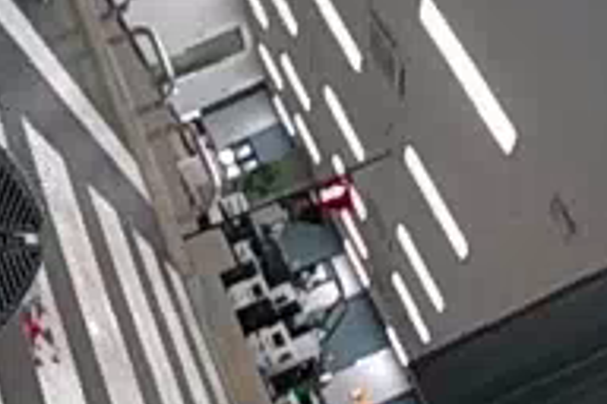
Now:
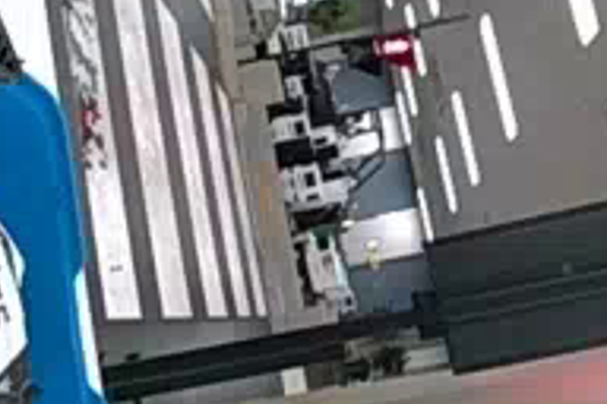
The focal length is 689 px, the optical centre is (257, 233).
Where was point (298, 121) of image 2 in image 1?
[254, 284]
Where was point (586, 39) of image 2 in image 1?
[508, 147]
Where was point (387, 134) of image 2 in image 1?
[344, 281]
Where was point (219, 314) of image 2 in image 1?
out of view
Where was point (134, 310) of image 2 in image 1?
out of view
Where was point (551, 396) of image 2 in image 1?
out of view
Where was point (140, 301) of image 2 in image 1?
out of view
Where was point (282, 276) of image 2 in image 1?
out of view
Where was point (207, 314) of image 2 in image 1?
out of view
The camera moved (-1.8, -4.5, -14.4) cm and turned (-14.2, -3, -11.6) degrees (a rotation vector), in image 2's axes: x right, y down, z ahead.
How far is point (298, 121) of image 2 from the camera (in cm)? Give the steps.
Same point in image 1: (254, 284)
Lens distortion: small
With the camera's turn undone = (254, 284) rotated by (14.2, 3, 11.6) degrees = (297, 115)
Shift in y = 115 - 121 = -6 px, too small to triangulate
Depth ≈ 863.7 cm
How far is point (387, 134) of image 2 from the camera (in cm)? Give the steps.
Same point in image 1: (344, 281)
Lens distortion: small
With the camera's turn undone = (344, 281) rotated by (14.2, 3, 11.6) degrees = (388, 130)
Shift in y = 130 - 134 = -4 px, too small to triangulate
Depth ≈ 885.7 cm
